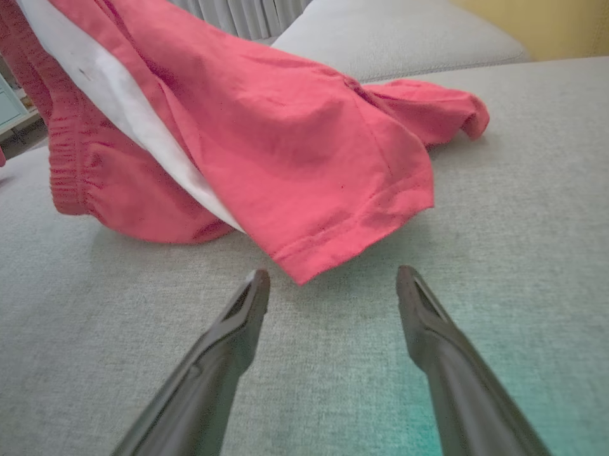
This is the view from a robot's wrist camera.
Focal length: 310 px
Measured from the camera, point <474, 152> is 20.6 centimetres away.
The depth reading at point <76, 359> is 15.8 centimetres.
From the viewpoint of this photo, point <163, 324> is 16.0 centimetres away.
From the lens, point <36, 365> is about 16.1 centimetres away.
